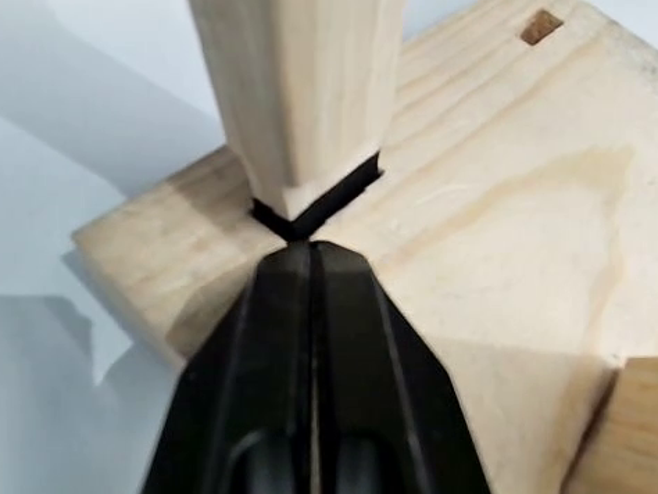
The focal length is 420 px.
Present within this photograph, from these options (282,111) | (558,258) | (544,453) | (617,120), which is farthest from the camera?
(617,120)

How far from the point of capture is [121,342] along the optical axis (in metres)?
0.108

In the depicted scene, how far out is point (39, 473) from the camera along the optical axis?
9.2 cm

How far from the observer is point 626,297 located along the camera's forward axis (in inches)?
4.67

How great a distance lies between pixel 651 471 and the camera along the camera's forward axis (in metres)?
0.082

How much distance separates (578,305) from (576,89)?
0.088 metres

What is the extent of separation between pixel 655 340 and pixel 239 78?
119 millimetres

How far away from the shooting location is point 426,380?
0.065m

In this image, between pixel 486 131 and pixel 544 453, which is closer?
pixel 544 453

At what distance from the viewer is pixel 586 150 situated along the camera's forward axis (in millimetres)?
143

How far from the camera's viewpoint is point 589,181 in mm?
137

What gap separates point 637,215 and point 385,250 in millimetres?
83

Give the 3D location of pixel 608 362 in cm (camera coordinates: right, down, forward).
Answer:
(6.7, 2.8, 10.7)

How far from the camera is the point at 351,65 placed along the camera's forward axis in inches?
2.92

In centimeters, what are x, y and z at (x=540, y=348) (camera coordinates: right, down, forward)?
(5.0, 2.4, 10.5)

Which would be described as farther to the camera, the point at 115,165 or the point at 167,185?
the point at 115,165

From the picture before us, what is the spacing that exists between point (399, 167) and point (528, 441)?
74 mm

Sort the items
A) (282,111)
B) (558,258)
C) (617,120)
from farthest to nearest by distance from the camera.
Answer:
1. (617,120)
2. (558,258)
3. (282,111)

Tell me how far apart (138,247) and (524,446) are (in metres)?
0.095

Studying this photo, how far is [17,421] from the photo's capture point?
9.5cm

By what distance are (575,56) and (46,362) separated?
205 mm

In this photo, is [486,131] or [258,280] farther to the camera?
[486,131]

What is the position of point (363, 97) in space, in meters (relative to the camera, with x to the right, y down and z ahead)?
(0.007, -0.030, 0.086)
